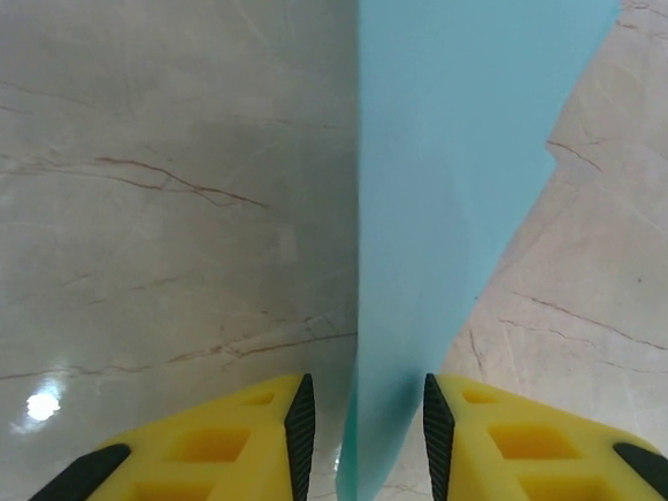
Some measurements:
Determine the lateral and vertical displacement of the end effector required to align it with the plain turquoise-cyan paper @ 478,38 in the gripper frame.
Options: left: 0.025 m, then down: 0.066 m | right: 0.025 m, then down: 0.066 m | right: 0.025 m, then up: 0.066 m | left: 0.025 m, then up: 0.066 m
right: 0.025 m, then up: 0.066 m
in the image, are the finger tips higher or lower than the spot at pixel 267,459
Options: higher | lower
higher
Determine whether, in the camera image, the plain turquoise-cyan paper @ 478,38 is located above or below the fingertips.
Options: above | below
above
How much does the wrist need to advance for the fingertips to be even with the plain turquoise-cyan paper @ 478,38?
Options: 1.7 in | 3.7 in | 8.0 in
1.7 in
